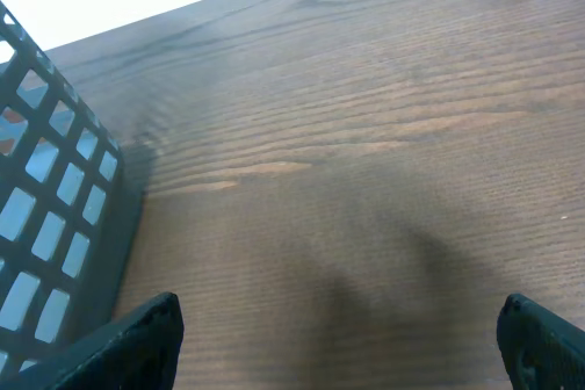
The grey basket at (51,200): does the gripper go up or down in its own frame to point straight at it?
down

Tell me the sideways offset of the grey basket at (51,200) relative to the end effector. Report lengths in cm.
left by 15.7

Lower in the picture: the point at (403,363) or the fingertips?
the point at (403,363)

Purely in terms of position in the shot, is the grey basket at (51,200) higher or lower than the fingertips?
higher

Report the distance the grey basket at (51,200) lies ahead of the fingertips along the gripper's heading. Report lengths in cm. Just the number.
11.0

